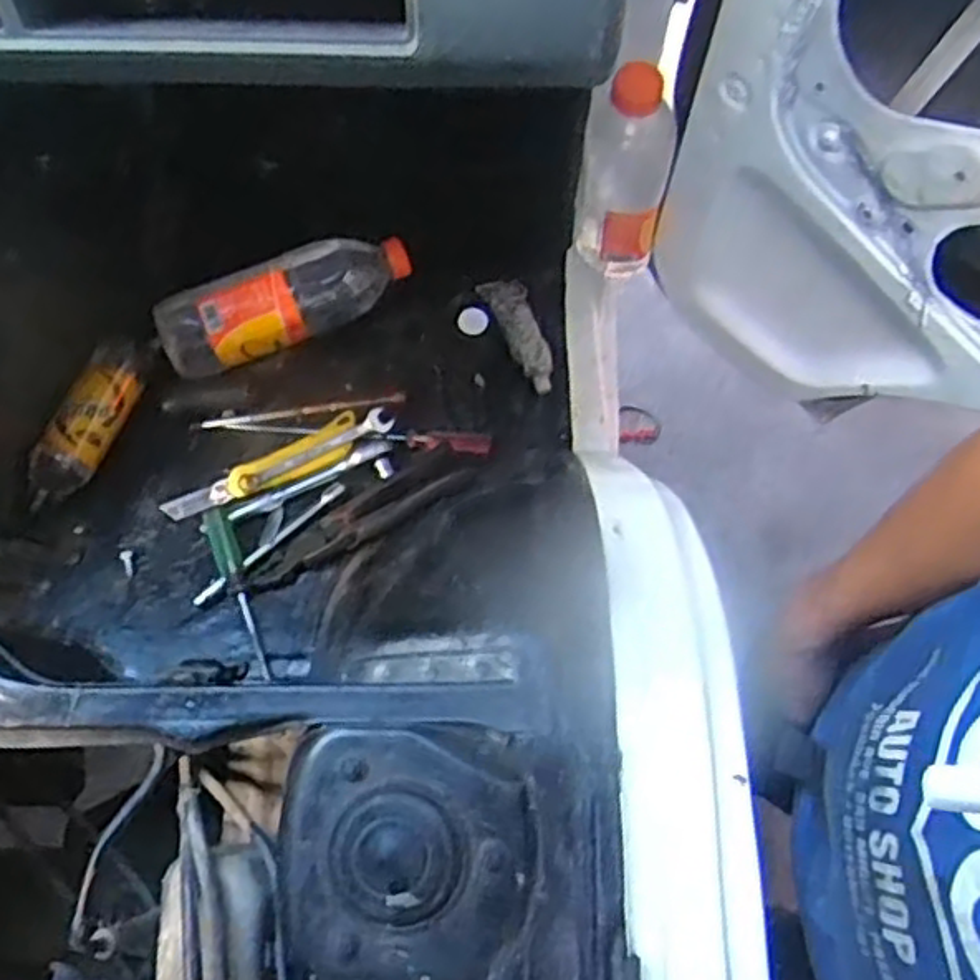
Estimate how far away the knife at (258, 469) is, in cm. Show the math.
Edges: (171, 519), (356, 424)
Actual size parallel to the image plane ≈ 19.8 cm
Size in the image = √((356 − 171)² + (519 − 424)²) = 208 px
Focal length ≈ 930 px
Distance from the camera = focal length × actual size / size in the image = 930 × 19.8 / 208 = 88.5 cm
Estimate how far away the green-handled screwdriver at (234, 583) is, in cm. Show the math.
Edges: (211, 510), (271, 681)
Actual size parallel to the image plane ≈ 16.3 cm
Size in the image = √((271 − 211)² + (681 − 510)²) = 181 px
Distance from the camera = focal length × actual size / size in the image = 930 × 16.3 / 181 = 83.8 cm
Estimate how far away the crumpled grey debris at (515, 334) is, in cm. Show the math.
Edges: (487, 282), (549, 391)
Actual size parallel to the image plane ≈ 12.6 cm
Size in the image = √((549 − 487)² + (391 − 282)²) = 125 px
Distance from the camera = focal length × actual size / size in the image = 930 × 12.6 / 125 = 93.7 cm
